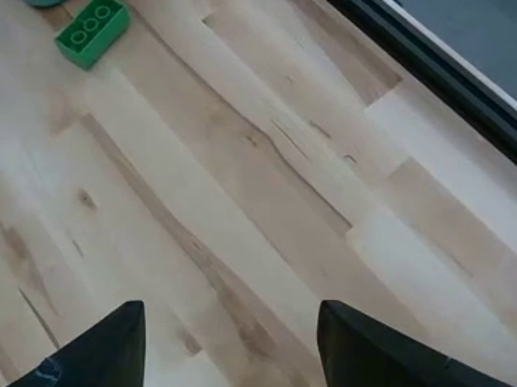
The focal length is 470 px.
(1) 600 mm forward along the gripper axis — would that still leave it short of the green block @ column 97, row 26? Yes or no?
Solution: no
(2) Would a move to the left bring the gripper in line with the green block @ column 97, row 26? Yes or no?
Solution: yes
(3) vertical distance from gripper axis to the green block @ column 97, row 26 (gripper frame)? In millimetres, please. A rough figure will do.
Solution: up: 93 mm
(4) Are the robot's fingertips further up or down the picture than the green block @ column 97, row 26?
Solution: down
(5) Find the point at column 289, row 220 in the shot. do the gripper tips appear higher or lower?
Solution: lower
